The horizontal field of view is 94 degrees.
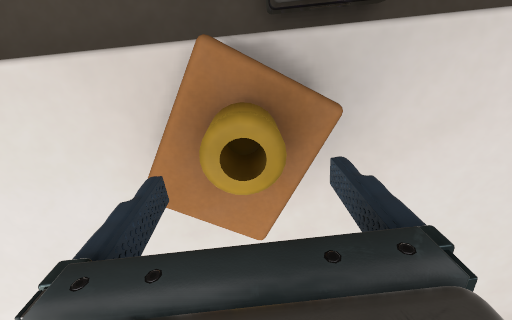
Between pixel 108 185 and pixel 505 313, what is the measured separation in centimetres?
90.5

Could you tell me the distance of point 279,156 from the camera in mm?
183

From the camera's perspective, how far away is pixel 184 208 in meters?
0.263

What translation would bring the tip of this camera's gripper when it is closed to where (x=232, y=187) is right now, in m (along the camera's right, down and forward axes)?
(-0.013, 0.009, 0.029)

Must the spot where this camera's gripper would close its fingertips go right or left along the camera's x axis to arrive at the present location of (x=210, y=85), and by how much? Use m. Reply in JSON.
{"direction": "left", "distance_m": 0.035}

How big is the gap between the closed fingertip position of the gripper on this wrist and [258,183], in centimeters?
3.0

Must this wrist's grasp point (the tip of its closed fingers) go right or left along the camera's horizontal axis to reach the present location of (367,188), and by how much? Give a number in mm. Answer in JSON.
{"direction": "right", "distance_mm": 61}

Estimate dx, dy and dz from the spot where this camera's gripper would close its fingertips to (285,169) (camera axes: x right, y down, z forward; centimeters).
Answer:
(3.6, -0.3, 8.6)

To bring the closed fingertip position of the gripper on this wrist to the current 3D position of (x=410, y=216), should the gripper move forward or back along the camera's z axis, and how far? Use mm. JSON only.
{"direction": "back", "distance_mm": 65}

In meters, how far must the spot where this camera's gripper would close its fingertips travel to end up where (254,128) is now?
0.038

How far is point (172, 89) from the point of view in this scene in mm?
337

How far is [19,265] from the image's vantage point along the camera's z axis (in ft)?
1.477

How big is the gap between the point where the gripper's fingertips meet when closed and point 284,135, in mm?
87

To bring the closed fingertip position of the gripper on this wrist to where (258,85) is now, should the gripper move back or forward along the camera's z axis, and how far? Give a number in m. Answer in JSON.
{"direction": "forward", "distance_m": 0.052}

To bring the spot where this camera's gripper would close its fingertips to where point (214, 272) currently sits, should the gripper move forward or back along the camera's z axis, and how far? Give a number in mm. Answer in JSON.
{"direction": "back", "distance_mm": 97}

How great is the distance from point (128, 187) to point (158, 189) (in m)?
0.289

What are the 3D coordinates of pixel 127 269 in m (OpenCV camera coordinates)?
(-0.038, 0.032, 0.071)

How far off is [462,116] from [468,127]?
0.93 inches

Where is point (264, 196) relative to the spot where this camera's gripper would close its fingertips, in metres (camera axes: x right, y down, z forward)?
(0.015, 0.026, 0.098)

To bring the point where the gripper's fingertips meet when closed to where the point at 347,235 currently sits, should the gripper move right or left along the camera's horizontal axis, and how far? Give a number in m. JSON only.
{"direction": "right", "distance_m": 0.034}
